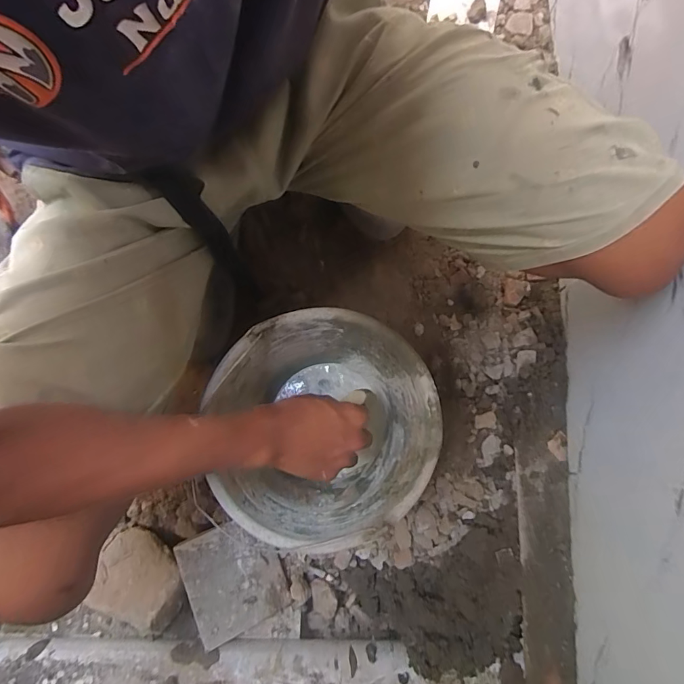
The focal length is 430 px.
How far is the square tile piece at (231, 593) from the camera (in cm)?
56.4
